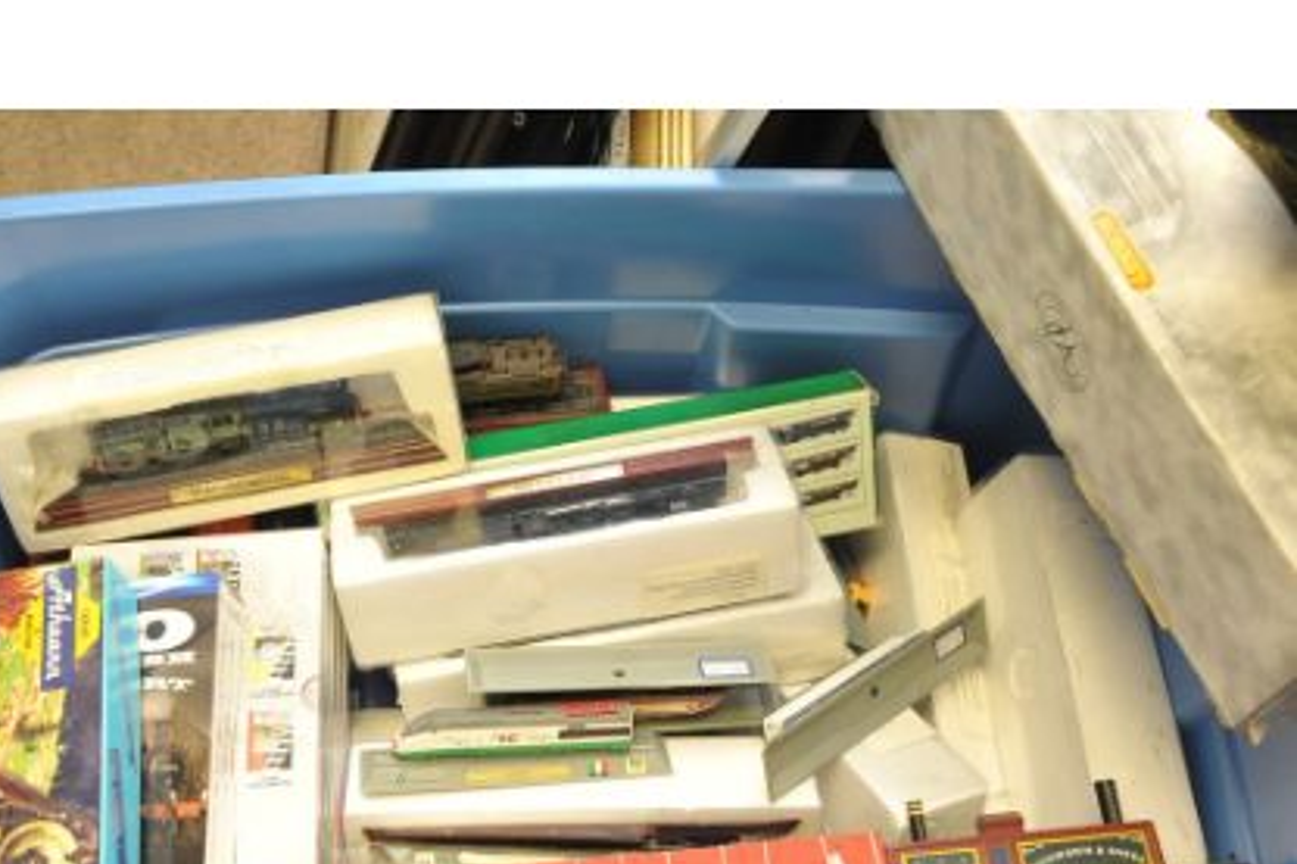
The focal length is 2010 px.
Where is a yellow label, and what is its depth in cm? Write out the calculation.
Position in the image: (238, 485)
Opposite edges: (169, 497), (313, 472)
Span in the image = sqrt((313 - 169)^2 + (497 - 472)^2) = 146 px
True span ≈ 5.8 cm
Distance = focal length * true span / span in the image = 2010 * 5.8 / 146 = 79.8 cm
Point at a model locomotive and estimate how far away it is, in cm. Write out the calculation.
Position in the image: (559, 500)
Opposite edges: (363, 525), (746, 450)
Span in the image = sqrt((746 - 363)^2 + (525 - 450)^2) = 390 px
True span ≈ 15.2 cm
Distance = focal length * true span / span in the image = 2010 * 15.2 / 390 = 78.3 cm
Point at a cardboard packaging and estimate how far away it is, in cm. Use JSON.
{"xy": [219, 425], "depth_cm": 78.6}
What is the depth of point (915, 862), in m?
0.715
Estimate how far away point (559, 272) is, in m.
0.821
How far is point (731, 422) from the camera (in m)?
0.801
